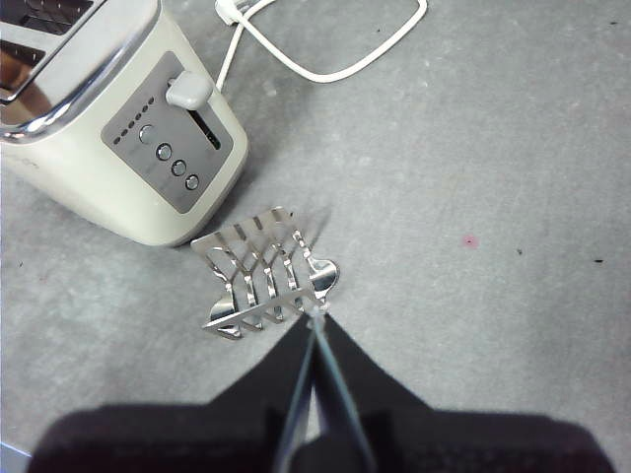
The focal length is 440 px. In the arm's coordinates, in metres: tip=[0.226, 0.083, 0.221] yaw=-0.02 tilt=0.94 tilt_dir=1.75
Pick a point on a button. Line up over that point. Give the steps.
Button: pixel (192, 182)
Where the gripper would land: (399, 425)
Error right in the picture ≈ -0.152 m
Error up in the picture ≈ 0.185 m
Picture right, in the arm's axes = (cos(yaw), sin(yaw)) = (cos(-0.02), sin(-0.02)) = (1.000, -0.020)
Picture up, in the arm's axes = (-sin(yaw), cos(yaw)) = (0.020, 1.000)
Move = error right · picture right + error up · picture up = -0.152 · (1.000, -0.020) + 0.185 · (0.020, 1.000) = (-0.148, 0.188) m
Goal = tip + move = (0.226, 0.083) + (-0.148, 0.188) = (0.078, 0.271) m
Distance to move = √((-0.148)² + 0.188²) = 0.239 m
Lined up before moving (within 0.02 m)? 0.239 ≥ 0.02, so no
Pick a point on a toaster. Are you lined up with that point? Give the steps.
Toaster: pixel (89, 148)
Where the gripper would land: (399, 425)
Error right in the picture ≈ -0.174 m
Error up in the picture ≈ 0.153 m
Picture right, in the arm's axes = (cos(yaw), sin(yaw)) = (cos(-0.02), sin(-0.02)) = (1.000, -0.020)
Picture up, in the arm's axes = (-sin(yaw), cos(yaw)) = (0.020, 1.000)
Move = error right · picture right + error up · picture up = -0.174 · (1.000, -0.020) + 0.153 · (0.020, 1.000) = (-0.171, 0.156) m
Goal = tip + move = (0.226, 0.083) + (-0.171, 0.156) = (0.055, 0.239) m
Distance to move = √((-0.171)² + 0.156²) = 0.231 m
Lined up (within 0.02 m)? 0.231 ≥ 0.02, so no
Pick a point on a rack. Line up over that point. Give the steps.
Rack: pixel (266, 271)
Where the gripper would land: (399, 425)
Error right in the picture ≈ -0.105 m
Error up in the picture ≈ 0.127 m
Picture right, in the arm's axes = (cos(yaw), sin(yaw)) = (cos(-0.02), sin(-0.02)) = (1.000, -0.020)
Picture up, in the arm's axes = (-sin(yaw), cos(yaw)) = (0.020, 1.000)
Move = error right · picture right + error up · picture up = -0.105 · (1.000, -0.020) + 0.127 · (0.020, 1.000) = (-0.102, 0.129) m
Goal = tip + move = (0.226, 0.083) + (-0.102, 0.129) = (0.124, 0.212) m
Distance to move = √((-0.102)² + 0.129²) = 0.164 m
Lined up before moving (within 0.02 m)? 0.164 ≥ 0.02, so no
